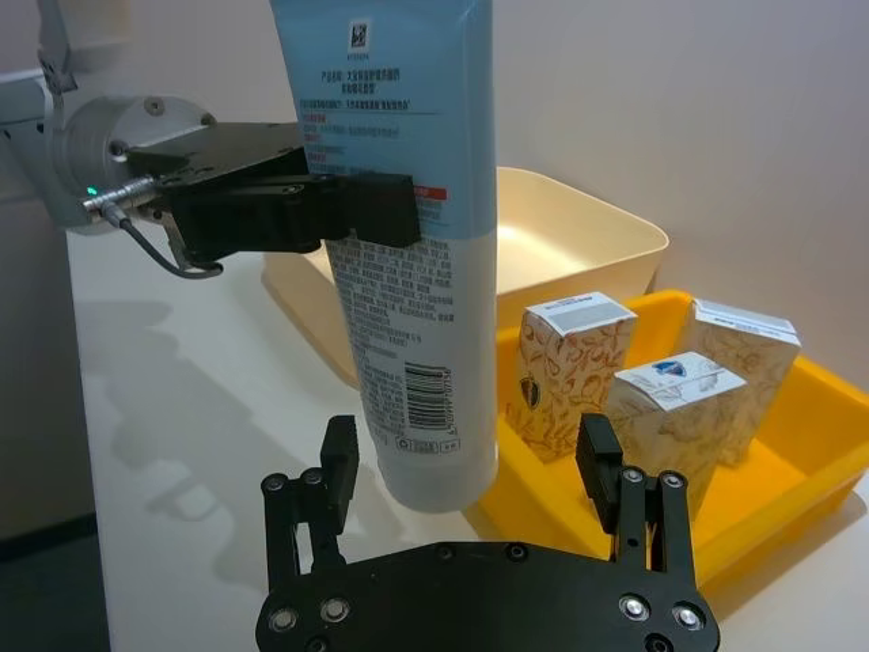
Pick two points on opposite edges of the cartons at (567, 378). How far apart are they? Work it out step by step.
Physical span ≈ 10.7 cm
Edges: (554, 461), (582, 295)
Apparent span = √((582 - 554)² + (461 - 295)²) = 168 px
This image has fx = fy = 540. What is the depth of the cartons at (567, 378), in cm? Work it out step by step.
Depth = focal length · physical span / apparent span = 540 · 10.7 / 168 = 34.4 cm
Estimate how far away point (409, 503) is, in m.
0.198
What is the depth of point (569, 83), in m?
0.591
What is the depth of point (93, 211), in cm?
19.3
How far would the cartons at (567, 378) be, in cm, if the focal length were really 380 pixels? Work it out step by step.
Depth = focal length · physical span / apparent span = 380 · 10.7 / 168 = 24.2 cm
